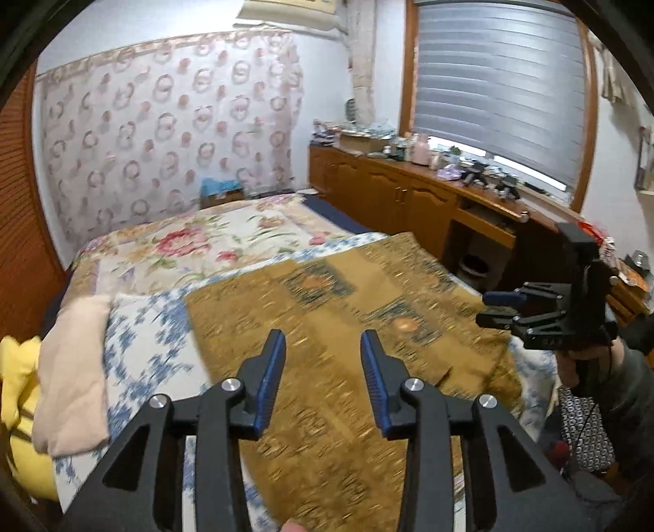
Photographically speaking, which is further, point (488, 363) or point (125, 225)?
point (125, 225)

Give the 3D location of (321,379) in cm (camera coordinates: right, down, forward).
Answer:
(-0.3, 10.3, 22.7)

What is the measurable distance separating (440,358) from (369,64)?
2378mm

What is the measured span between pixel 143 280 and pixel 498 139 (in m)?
2.126

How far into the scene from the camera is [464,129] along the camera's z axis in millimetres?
1399

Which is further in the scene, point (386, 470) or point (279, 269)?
point (279, 269)

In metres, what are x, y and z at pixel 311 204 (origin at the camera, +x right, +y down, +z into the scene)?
(-0.079, -0.401, 1.459)

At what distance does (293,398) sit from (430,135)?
2.058m

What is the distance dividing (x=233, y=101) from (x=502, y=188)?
6.635ft

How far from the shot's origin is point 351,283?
38.6 centimetres

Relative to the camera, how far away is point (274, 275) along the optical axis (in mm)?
364

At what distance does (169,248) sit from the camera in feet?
3.238

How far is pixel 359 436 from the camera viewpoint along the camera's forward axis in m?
0.180

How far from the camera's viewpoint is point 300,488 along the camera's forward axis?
139 millimetres

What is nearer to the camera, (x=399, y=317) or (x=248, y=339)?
(x=248, y=339)

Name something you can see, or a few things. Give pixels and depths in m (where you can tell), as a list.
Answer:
- pale pink cloth [70, 368]
- wooden cabinet [409, 197]: 1.483 m
- yellow plush toy [21, 409]
- mustard-gold patterned cloth [352, 327]: 0.308 m

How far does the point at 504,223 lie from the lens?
3.553 ft

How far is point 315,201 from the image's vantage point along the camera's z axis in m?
1.507
